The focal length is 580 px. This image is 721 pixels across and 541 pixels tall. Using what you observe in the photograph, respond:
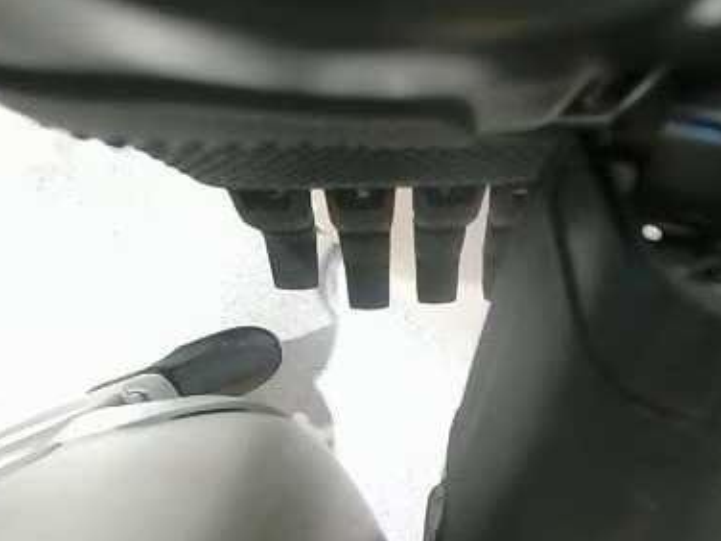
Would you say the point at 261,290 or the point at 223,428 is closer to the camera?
the point at 223,428

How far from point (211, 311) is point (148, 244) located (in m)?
0.094

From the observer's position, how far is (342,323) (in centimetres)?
68.8

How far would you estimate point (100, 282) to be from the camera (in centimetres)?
65.5

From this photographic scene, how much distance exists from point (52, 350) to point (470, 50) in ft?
2.287

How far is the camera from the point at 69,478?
126 mm

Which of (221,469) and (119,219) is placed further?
(119,219)

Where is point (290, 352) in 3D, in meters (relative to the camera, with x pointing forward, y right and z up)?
(0.682, -0.081, -0.097)

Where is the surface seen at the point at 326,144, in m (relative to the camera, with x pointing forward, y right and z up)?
(0.070, -0.004, 0.014)

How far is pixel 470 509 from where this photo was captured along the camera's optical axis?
68mm

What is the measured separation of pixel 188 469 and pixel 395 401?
0.615 meters

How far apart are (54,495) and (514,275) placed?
0.363 ft

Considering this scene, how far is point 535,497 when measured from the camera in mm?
57

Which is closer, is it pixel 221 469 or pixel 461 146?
pixel 461 146

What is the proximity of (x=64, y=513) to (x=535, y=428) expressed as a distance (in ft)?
0.337

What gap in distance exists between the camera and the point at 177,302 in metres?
0.668

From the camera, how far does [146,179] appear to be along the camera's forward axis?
0.650 m

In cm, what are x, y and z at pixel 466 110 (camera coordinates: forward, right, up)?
(5.9, 1.1, 1.6)

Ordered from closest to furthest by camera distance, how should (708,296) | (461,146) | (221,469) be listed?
(708,296), (461,146), (221,469)

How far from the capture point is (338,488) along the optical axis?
0.115m

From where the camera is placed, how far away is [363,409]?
0.705 meters

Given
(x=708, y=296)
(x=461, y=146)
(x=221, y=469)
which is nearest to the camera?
(x=708, y=296)

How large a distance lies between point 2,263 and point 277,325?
274mm
